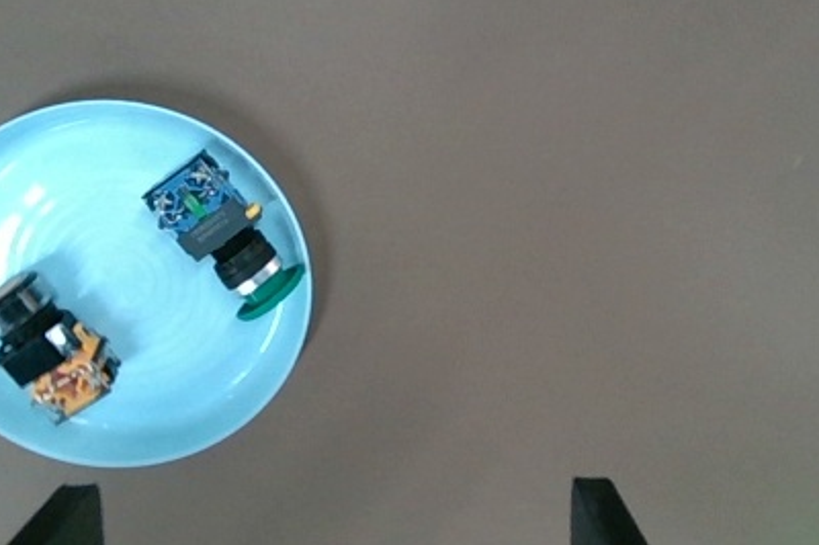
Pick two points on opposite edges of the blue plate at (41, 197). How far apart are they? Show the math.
Real span ≈ 18.4 cm
Edge pixels: (109, 101), (109, 466)
Span in pixels = 466 - 101 = 365 px
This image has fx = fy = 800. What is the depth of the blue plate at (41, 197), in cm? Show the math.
Depth = focal length * real span / span in pixels = 800 * 18.4 / 365 = 40.3 cm
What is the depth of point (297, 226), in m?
0.380
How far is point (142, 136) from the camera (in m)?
0.375
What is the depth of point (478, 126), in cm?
40.1
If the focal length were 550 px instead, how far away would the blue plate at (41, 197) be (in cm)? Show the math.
Depth = focal length * real span / span in pixels = 550 * 18.4 / 365 = 27.7 cm
